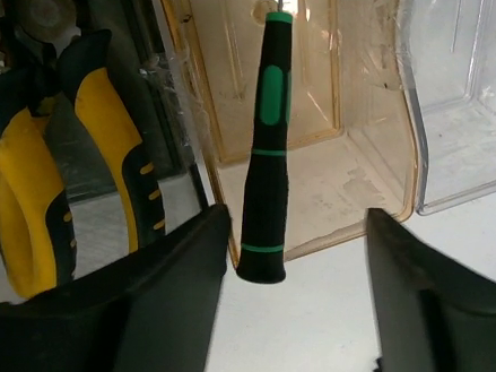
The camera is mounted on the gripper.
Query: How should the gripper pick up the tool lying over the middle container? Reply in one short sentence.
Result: Close the fingers around the middle of its handle and lift it straight up.
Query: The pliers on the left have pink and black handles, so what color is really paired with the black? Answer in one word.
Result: Yellow
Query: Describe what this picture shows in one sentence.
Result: A gripper is above a black and green screwdriver that lies over an amber plastic bin, with yellow and black pliers on the left and a clear bin on the right.
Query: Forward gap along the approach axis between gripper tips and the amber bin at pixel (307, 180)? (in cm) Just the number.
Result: 4.6
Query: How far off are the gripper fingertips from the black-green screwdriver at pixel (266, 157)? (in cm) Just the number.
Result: 2.4
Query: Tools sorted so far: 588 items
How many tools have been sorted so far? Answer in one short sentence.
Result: So far, 588 items have been sorted.
